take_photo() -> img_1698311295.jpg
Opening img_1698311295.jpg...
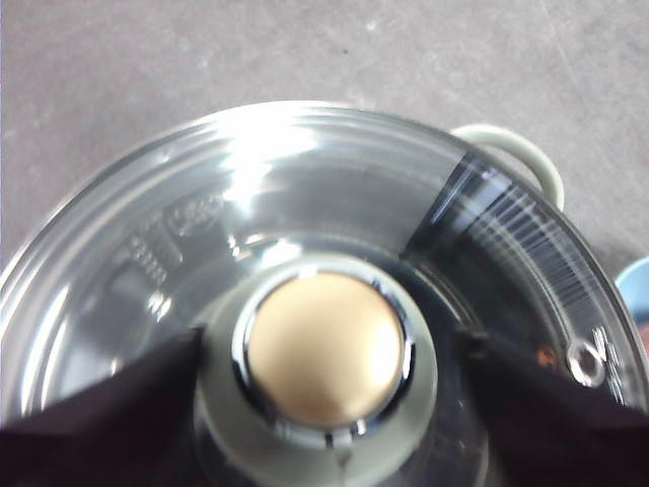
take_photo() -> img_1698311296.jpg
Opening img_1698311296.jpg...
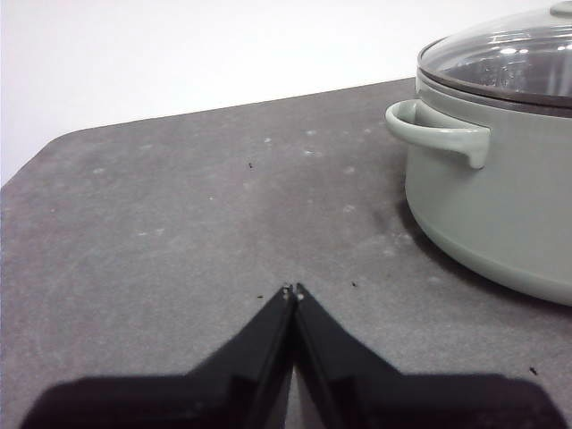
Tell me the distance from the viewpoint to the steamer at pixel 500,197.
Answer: 0.236m
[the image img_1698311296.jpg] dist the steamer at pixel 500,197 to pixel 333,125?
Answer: 0.399m
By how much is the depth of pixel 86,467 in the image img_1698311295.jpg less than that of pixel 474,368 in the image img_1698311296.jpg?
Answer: 0.160m
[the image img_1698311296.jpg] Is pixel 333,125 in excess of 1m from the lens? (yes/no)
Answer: No
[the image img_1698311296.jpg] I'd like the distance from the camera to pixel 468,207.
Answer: 0.257m
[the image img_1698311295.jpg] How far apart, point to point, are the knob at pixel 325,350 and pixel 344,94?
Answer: 0.312m
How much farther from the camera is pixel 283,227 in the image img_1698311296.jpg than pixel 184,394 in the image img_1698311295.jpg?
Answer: 0.277m
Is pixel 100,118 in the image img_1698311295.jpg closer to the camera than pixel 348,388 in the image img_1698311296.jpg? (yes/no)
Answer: No
